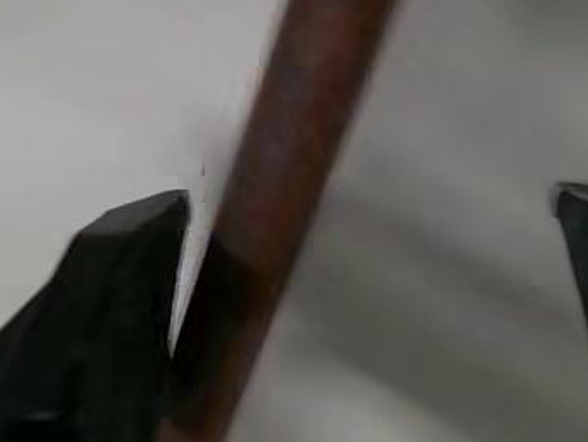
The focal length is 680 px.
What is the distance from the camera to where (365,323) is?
11.8 cm

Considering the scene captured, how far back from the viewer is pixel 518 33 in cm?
9.8

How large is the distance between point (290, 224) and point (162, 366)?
0.082ft

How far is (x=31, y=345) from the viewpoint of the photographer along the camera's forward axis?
0.067 meters

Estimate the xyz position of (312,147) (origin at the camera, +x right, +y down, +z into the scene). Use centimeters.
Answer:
(0.2, -0.9, 8.6)

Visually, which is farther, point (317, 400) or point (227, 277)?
point (317, 400)

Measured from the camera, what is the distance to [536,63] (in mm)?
99

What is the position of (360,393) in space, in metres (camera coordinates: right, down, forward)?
(0.012, 0.030, 0.123)

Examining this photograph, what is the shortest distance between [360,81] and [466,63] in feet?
0.075

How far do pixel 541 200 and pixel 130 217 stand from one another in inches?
2.50

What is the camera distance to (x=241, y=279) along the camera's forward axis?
0.092 m

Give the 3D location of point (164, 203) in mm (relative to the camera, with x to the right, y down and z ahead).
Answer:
(-18, -2, 94)

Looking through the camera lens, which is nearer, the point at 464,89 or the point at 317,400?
the point at 464,89

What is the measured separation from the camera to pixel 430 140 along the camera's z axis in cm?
10.6

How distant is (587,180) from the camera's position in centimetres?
10.5

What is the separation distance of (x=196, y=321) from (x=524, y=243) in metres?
0.054

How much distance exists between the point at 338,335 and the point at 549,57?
58 millimetres

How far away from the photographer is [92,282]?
0.072 metres

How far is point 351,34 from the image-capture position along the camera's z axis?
81mm
